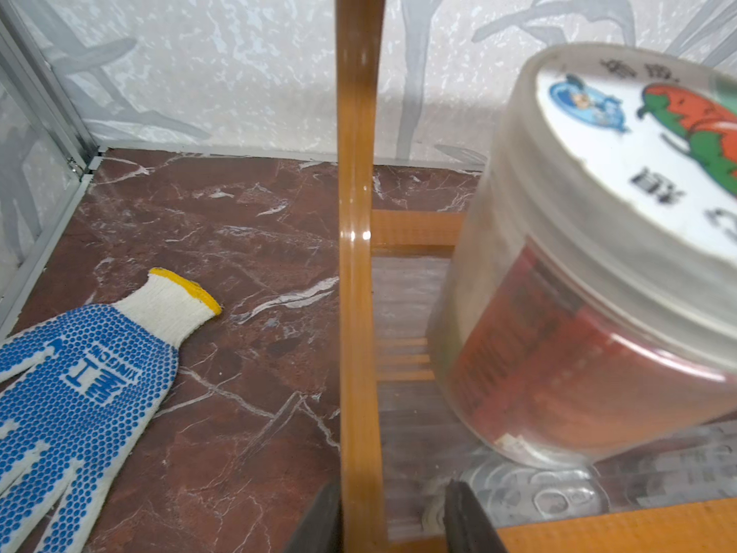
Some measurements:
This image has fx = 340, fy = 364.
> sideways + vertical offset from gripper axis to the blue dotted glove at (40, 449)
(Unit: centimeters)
left: 23.4 / down: 9.4
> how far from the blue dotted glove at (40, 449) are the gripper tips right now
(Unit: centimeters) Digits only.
27.2
